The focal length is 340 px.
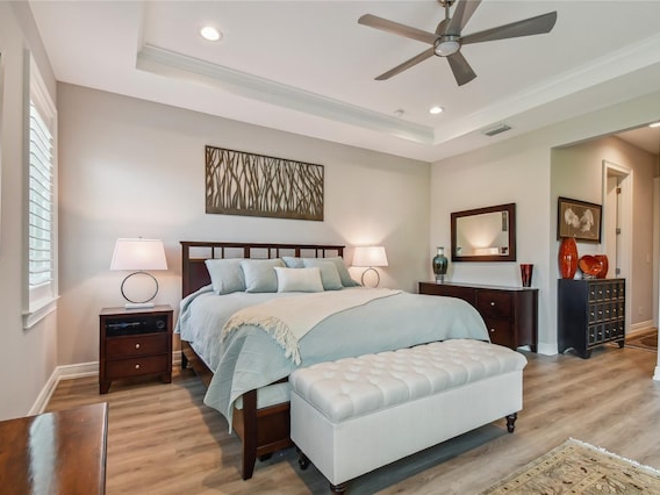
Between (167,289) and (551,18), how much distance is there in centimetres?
389

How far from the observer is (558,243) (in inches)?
163

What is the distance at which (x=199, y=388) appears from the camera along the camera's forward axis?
9.85ft

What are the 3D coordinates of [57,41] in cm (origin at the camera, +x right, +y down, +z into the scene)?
(-203, -154, 264)

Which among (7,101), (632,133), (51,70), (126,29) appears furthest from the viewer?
(632,133)

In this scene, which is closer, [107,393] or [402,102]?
[107,393]

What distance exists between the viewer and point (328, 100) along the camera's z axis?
3.91 m

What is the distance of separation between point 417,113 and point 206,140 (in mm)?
2525

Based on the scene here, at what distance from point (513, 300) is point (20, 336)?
432 cm

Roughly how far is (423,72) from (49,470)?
144 inches

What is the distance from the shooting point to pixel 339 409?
151 centimetres

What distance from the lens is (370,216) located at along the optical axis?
5092 mm

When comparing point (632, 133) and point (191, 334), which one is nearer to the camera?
point (191, 334)

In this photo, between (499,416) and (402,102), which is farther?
(402,102)

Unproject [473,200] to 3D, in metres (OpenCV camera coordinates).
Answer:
(2.13, -0.69, 5.01)

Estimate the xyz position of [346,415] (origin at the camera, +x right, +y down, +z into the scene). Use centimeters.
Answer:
(8, 75, 153)

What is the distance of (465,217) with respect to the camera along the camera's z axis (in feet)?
16.7

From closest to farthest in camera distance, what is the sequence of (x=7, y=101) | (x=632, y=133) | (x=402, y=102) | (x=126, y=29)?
(x=7, y=101), (x=126, y=29), (x=402, y=102), (x=632, y=133)

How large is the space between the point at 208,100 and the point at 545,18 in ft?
9.66

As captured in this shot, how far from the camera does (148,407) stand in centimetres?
263

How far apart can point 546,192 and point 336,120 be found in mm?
2677

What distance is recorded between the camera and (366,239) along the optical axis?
506cm

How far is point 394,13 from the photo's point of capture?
2.54m
